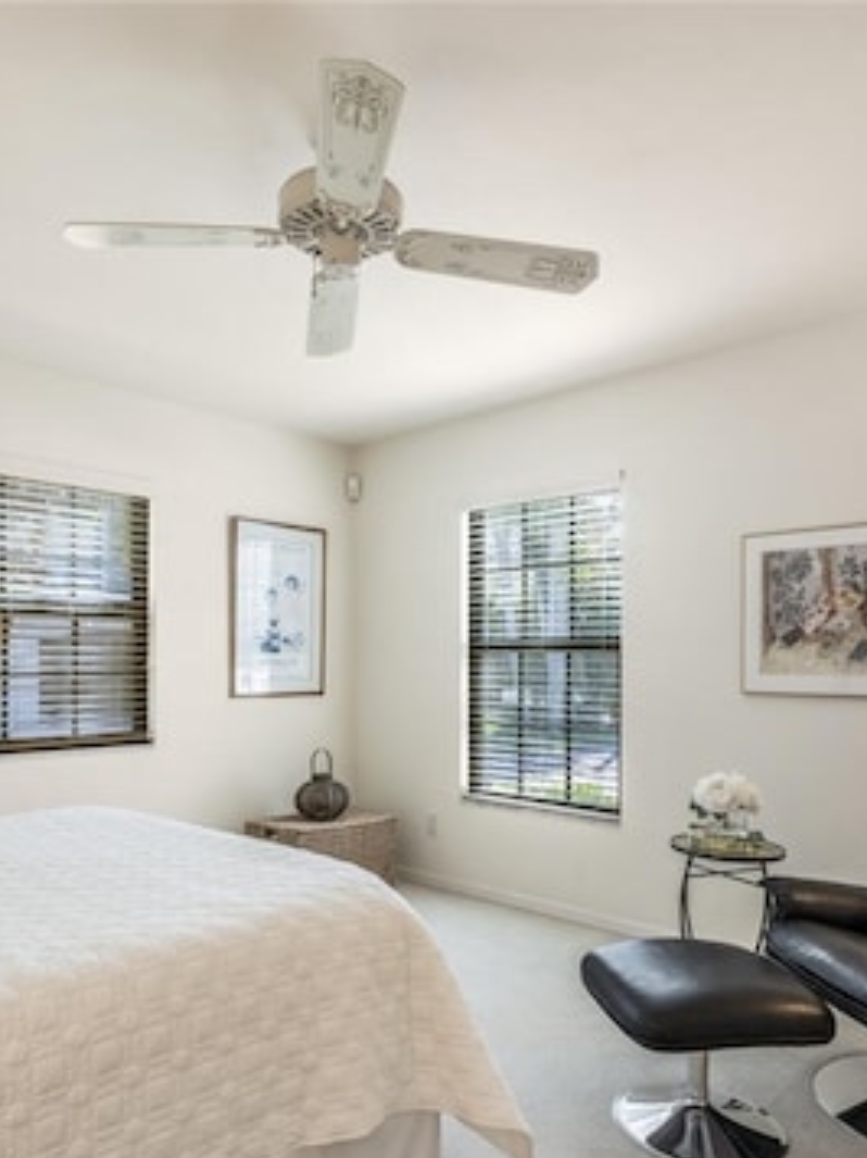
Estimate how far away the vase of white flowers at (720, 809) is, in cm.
327.7
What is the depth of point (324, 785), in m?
4.797
